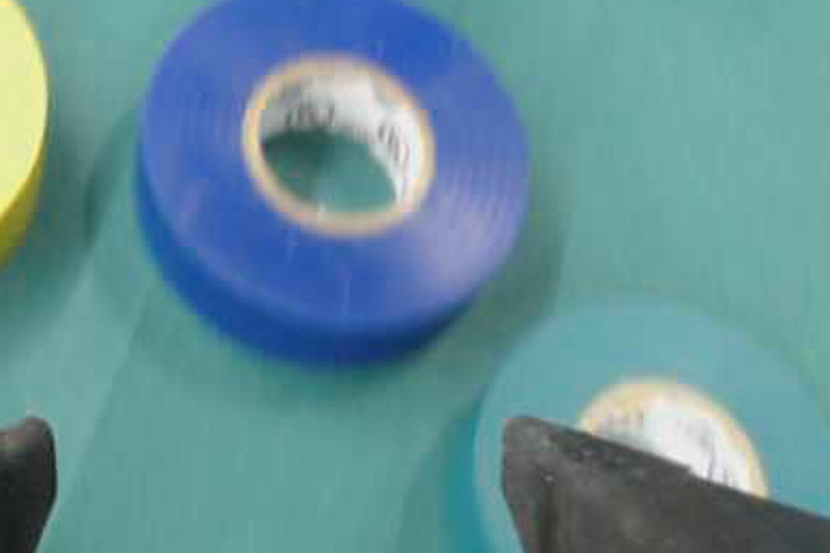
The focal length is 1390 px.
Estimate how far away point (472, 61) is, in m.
0.277
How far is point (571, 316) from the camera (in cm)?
26.0
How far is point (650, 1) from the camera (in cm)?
31.7
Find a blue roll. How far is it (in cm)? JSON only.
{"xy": [307, 281], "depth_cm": 25.1}
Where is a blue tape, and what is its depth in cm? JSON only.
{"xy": [580, 352], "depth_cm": 25.7}
